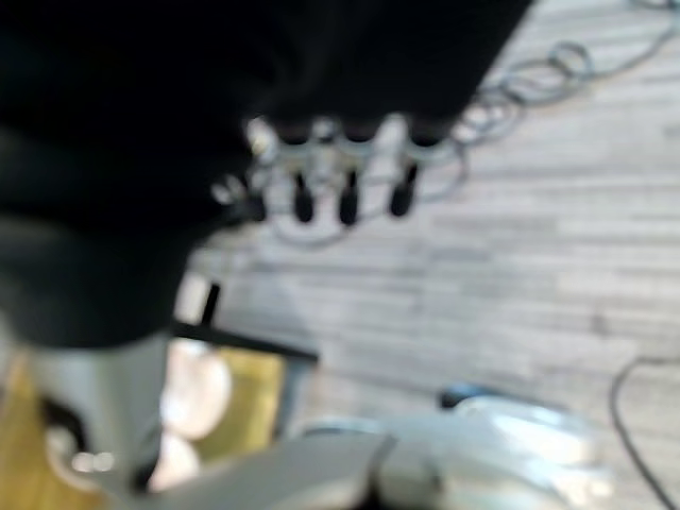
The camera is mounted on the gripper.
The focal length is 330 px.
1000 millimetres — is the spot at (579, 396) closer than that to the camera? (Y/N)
Y.
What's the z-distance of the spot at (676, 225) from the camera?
553 millimetres.
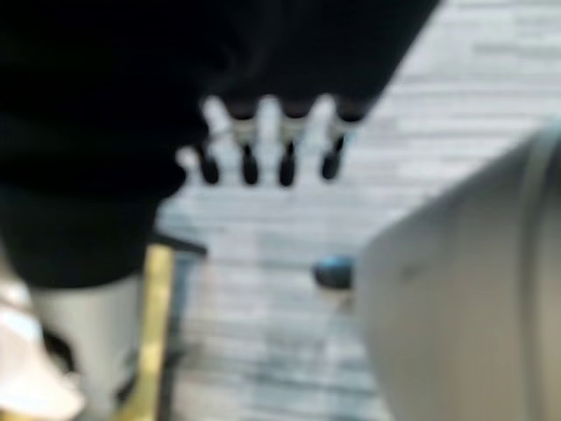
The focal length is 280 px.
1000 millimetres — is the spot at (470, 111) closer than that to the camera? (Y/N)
Y.
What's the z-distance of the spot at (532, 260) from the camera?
101 millimetres.
